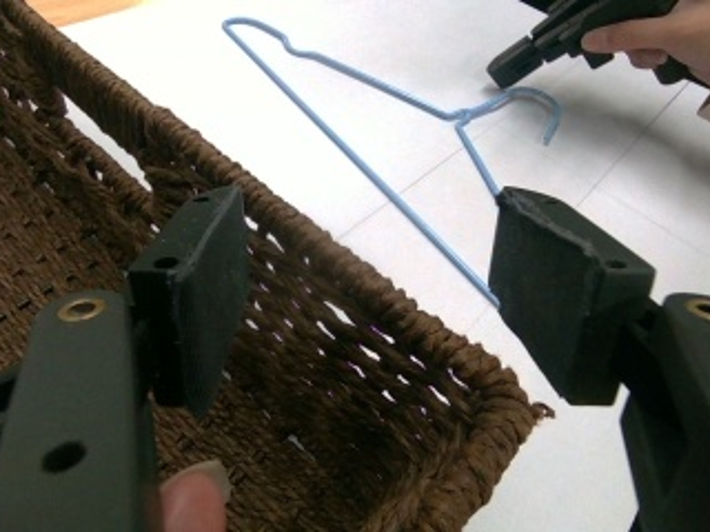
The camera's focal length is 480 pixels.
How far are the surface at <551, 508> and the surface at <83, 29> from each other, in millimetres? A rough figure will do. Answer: ~455 mm
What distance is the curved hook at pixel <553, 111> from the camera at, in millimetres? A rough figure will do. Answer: ~425 mm
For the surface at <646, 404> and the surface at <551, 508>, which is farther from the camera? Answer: The surface at <551, 508>
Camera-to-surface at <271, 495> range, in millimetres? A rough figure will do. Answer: ~195 mm
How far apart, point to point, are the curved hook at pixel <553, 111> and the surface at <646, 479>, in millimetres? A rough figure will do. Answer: ~411 mm
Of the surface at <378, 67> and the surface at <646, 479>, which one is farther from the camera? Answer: The surface at <378, 67>
